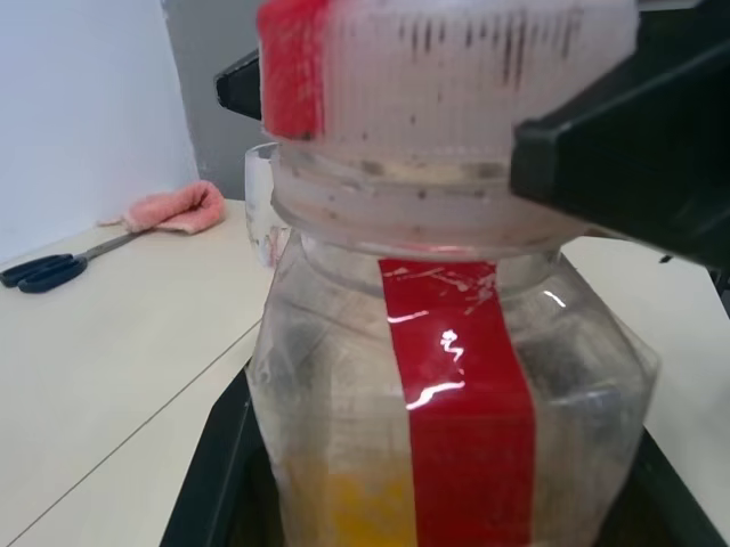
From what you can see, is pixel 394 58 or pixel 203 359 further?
pixel 203 359

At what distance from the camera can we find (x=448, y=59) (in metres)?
0.051

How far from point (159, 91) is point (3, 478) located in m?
0.637

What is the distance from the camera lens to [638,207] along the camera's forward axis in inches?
2.08

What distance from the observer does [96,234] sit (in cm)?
62.0

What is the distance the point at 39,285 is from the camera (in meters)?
0.473

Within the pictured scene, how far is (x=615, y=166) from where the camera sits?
0.158 ft

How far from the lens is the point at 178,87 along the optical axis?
75.9 cm

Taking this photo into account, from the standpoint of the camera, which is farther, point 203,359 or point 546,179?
point 203,359

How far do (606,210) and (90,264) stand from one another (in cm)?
60.4

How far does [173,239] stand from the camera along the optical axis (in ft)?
1.969

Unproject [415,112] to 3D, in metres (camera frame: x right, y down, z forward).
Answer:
(0.006, -0.021, 0.056)

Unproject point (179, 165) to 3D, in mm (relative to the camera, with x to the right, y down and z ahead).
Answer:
(-324, -192, 779)

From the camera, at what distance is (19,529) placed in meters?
0.236

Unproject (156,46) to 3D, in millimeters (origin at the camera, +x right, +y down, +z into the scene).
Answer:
(-333, -368, 708)

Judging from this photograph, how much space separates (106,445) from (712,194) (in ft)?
1.092

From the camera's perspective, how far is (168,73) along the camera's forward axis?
73.4 centimetres

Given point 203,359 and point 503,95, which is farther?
point 203,359

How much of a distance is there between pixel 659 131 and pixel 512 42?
0.019m

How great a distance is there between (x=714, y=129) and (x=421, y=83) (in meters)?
0.034

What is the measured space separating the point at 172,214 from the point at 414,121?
63.7 centimetres
